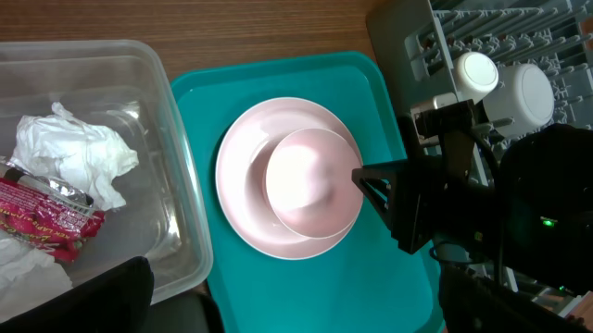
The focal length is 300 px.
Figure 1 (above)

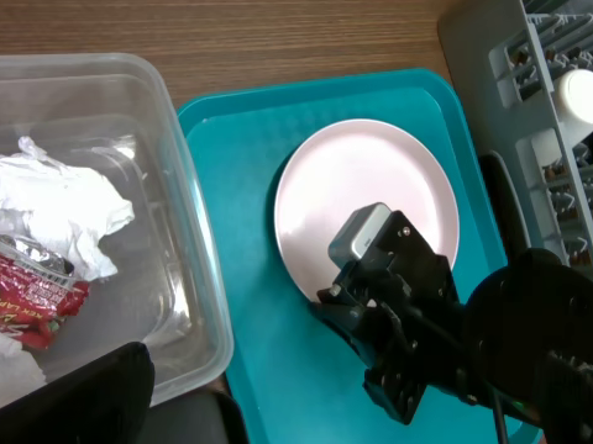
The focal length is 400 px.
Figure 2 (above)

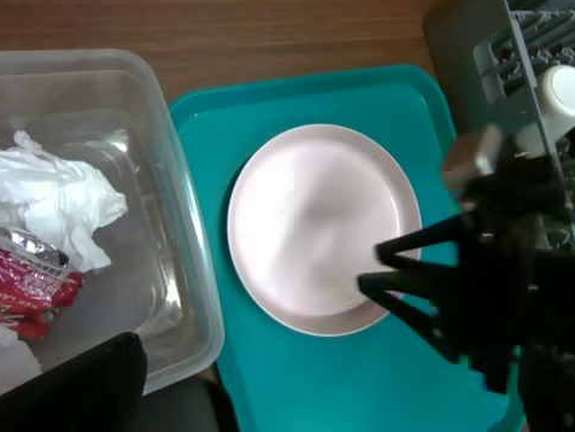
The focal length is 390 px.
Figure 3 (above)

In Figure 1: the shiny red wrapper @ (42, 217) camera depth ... 0.228 m
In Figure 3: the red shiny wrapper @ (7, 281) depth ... 0.229 m
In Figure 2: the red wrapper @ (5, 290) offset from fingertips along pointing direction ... 0.116 m
